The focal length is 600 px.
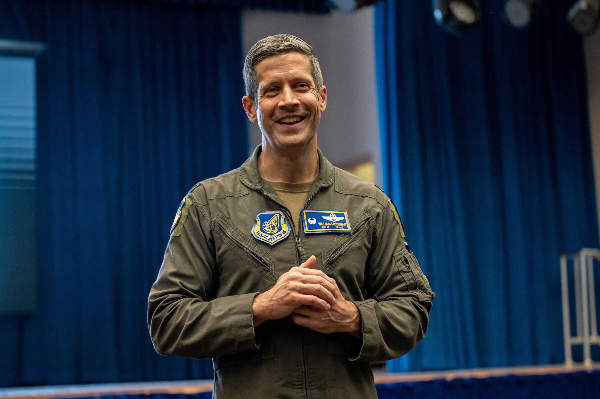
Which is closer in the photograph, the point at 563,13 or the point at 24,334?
the point at 24,334

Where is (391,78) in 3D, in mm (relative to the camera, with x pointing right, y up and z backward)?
(766, 1010, -5031)

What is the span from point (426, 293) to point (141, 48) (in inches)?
168

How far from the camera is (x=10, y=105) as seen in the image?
4766 millimetres

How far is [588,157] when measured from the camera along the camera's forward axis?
5422 millimetres

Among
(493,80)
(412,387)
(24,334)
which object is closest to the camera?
(412,387)

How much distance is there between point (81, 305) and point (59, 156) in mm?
1178

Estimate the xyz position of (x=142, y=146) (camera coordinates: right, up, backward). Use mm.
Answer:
(-1282, 434, -4930)

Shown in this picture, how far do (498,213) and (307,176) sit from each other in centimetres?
408

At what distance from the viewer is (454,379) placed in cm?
367

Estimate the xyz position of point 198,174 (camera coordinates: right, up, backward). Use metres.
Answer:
(-0.85, 0.21, -5.03)

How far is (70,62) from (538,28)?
409cm

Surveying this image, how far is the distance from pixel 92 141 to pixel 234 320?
3.99m

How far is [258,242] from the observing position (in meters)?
1.34

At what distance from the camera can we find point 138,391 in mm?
3287

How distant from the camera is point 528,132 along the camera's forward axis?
534cm

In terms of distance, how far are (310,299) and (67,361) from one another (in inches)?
154

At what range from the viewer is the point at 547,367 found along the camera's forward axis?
15.3ft

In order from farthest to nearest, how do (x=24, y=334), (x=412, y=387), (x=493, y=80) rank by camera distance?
(x=493, y=80) → (x=24, y=334) → (x=412, y=387)

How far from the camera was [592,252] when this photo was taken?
15.2 ft

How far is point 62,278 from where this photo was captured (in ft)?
15.2

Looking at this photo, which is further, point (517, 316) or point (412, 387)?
point (517, 316)

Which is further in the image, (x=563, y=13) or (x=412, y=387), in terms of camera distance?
(x=563, y=13)
